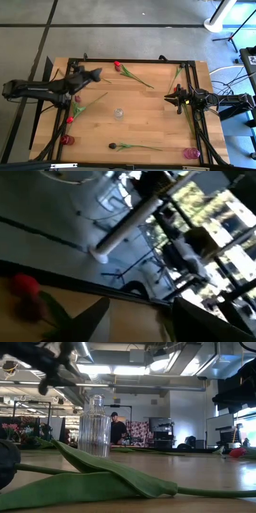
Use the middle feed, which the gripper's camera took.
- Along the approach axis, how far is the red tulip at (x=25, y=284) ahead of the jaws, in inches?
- 8.6 in.
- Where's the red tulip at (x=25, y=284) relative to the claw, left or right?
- Left.
